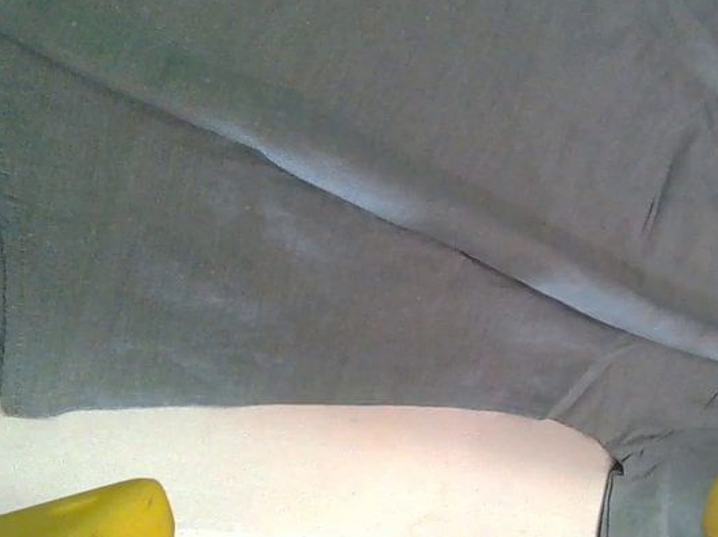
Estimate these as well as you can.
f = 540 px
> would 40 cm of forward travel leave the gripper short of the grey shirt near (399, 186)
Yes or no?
no
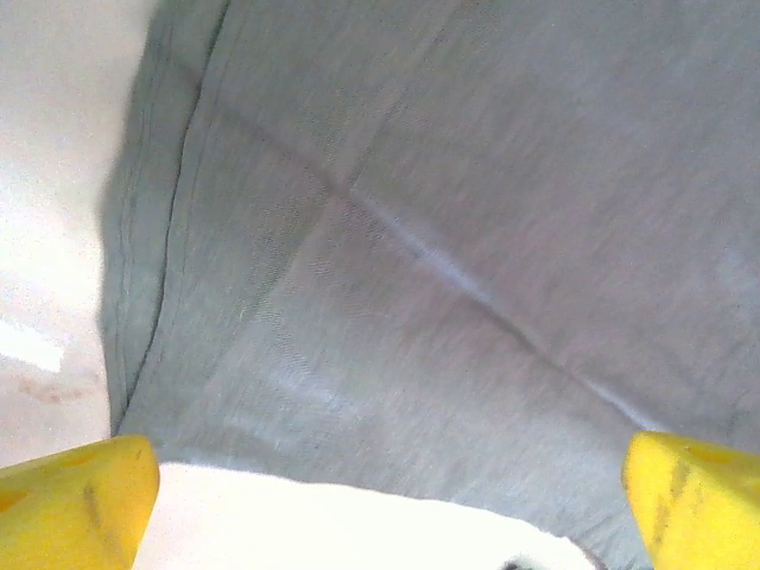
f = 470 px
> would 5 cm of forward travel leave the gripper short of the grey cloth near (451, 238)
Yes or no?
yes
